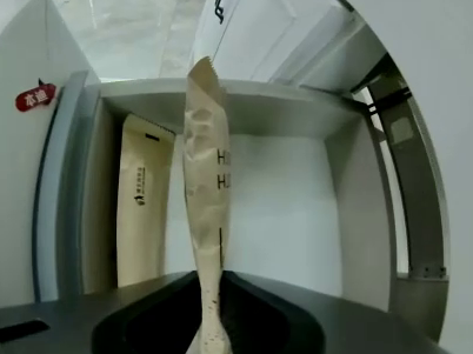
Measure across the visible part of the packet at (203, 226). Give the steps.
Actual span ~ 2.3 cm
Edge pixels: (188, 227), (227, 226)
Apparent span = sqrt((227 - 188)**2 + (227 - 226)**2) = 39 px
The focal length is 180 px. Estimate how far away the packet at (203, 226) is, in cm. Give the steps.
Distance from the camera = focal length * actual span / apparent span = 180 * 2.3 / 39 = 10.6 cm
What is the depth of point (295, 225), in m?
0.15
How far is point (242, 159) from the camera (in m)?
0.16
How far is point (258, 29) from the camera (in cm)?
17.6
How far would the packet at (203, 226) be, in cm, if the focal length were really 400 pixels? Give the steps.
Distance from the camera = focal length * actual span / apparent span = 400 * 2.3 / 39 = 23.6 cm
